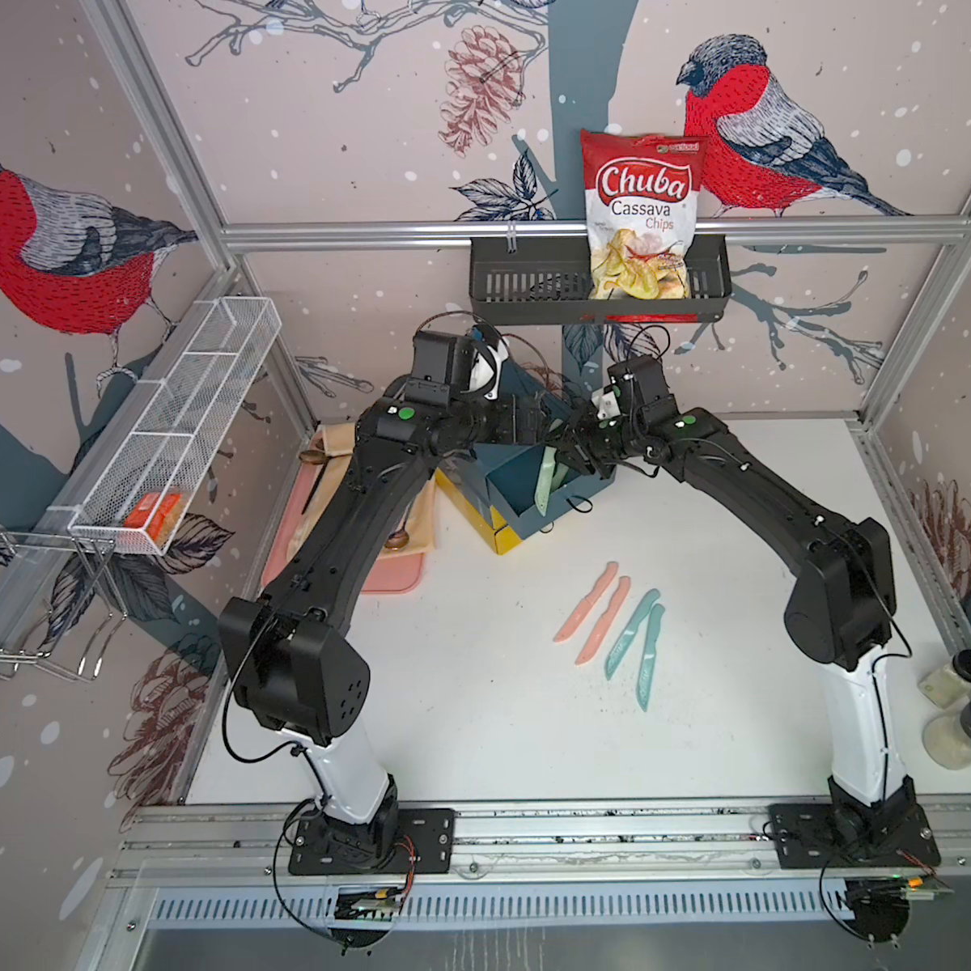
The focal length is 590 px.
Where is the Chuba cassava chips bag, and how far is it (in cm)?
(642, 190), 83.3 cm
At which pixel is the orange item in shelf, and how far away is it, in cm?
(161, 523), 66.8 cm
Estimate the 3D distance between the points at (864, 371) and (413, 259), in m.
0.922
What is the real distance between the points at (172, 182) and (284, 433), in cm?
48.2
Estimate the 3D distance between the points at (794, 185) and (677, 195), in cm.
23.1
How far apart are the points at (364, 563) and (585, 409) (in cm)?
39.3
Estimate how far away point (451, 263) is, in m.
1.029
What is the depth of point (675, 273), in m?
0.888
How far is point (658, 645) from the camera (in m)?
0.920
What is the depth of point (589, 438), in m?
0.802
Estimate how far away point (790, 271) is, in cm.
106.0
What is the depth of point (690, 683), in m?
0.882
